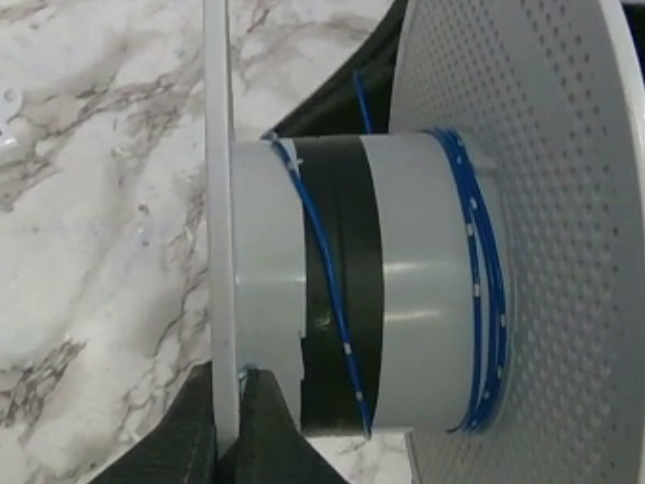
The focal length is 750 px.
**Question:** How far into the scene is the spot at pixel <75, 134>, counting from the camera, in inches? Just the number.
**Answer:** 20.4

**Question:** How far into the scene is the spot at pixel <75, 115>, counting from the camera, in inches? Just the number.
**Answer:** 20.6

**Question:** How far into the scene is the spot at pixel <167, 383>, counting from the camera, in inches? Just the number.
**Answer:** 19.3

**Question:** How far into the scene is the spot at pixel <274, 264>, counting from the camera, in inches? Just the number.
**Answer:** 6.7

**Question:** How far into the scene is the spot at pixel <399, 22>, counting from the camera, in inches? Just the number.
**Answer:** 12.9

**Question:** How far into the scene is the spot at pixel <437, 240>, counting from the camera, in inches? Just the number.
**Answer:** 6.9

